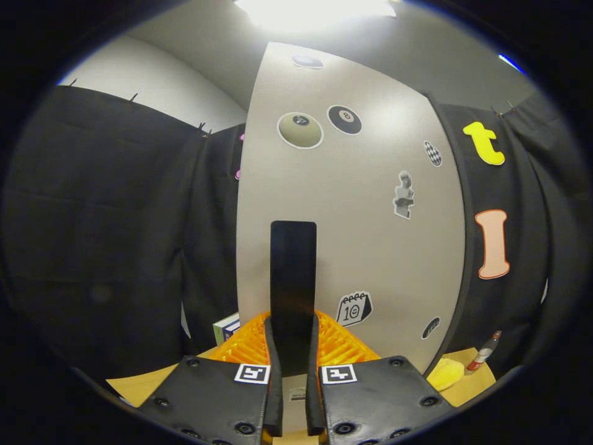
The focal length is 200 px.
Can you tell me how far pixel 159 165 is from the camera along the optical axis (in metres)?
0.770

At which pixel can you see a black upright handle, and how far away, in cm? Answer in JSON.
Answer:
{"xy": [293, 271], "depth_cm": 12.8}

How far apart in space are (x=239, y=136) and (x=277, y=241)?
100.6 cm

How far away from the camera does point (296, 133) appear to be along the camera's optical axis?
6.98 inches

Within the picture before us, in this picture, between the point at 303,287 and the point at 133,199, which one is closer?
the point at 303,287

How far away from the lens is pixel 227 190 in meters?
0.853

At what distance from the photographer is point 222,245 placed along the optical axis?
2.558 feet

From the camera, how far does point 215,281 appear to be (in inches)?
29.17

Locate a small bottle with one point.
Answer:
[484,353]

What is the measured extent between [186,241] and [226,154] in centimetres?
51.6

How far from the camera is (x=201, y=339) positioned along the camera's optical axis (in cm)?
67.6

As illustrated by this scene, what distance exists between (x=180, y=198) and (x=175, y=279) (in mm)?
441

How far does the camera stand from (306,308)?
4.93 inches

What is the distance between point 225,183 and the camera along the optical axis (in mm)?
867

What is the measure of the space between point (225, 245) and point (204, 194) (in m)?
0.309

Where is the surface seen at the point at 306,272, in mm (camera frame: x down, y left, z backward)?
(38, -6, -129)

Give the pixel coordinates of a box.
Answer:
[227, 327]

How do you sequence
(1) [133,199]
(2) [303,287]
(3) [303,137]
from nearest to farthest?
(2) [303,287] → (3) [303,137] → (1) [133,199]

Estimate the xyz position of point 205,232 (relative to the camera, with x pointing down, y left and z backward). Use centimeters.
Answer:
(4.8, 39.4, -81.4)

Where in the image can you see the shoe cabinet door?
(367, 186)

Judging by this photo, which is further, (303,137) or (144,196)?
(144,196)
